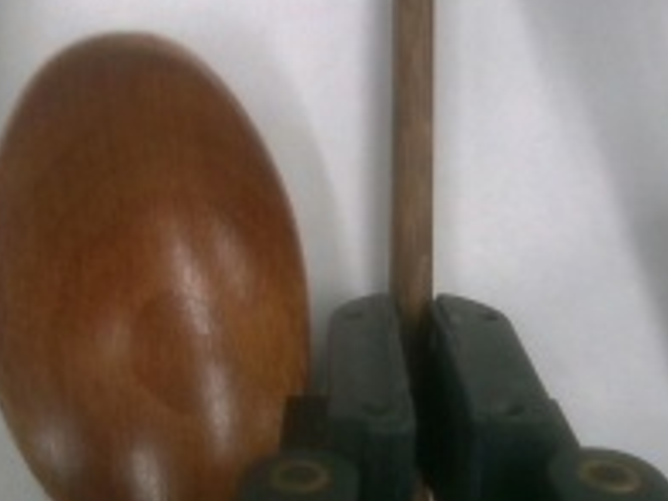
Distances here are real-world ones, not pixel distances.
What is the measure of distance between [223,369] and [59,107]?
36 millimetres

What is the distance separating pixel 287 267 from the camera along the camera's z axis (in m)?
0.094

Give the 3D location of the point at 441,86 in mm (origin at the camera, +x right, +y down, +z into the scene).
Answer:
(16, -25, 114)

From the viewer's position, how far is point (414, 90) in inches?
4.39

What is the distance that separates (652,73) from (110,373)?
94 mm

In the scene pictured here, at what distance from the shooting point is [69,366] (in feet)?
0.291

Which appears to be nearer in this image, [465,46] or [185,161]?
[185,161]

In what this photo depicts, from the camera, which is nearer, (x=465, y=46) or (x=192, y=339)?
(x=192, y=339)

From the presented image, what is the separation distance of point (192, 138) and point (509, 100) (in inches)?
2.08

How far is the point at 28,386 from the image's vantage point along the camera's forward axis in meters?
0.090

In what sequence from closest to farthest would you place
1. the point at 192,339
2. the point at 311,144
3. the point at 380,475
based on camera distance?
the point at 380,475
the point at 192,339
the point at 311,144

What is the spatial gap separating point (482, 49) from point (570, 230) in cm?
3.1

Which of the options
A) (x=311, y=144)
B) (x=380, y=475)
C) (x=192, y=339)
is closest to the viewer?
(x=380, y=475)

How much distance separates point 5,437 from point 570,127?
3.80 inches

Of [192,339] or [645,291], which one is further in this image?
[645,291]

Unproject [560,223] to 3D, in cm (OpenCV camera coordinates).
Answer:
(3.6, -0.4, 11.7)

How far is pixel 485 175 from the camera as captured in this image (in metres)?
0.115

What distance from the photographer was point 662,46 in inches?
4.70

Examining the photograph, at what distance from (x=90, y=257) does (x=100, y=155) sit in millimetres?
12

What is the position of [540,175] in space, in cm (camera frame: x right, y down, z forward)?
(3.2, -1.2, 11.6)

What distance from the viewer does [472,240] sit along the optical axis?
115mm

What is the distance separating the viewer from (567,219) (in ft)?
0.384

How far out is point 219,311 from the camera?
89mm
